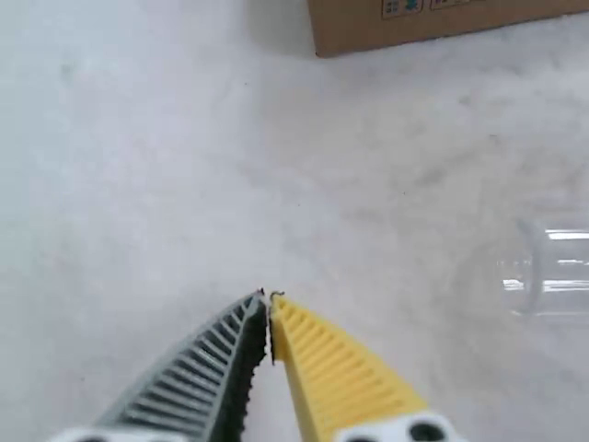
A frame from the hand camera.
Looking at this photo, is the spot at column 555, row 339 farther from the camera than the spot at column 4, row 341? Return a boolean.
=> false
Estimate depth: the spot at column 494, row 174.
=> 0.186 metres from the camera.
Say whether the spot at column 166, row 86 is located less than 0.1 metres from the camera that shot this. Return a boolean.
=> false
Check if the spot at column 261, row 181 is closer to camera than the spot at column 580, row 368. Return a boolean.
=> false
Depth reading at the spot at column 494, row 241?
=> Estimated at 0.174 metres.
